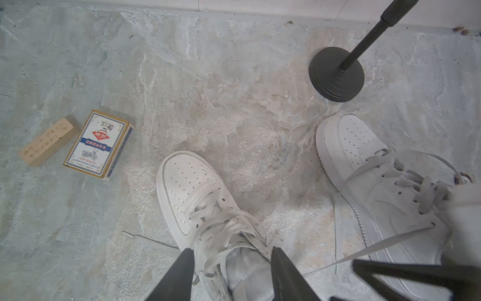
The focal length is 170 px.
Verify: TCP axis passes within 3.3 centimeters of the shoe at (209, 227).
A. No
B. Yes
A
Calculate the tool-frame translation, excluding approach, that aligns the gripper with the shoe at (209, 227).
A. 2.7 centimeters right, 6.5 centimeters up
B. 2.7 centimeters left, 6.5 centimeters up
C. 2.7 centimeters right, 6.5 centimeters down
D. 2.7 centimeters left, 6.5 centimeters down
D
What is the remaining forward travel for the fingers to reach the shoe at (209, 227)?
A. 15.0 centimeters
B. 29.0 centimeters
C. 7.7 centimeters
C
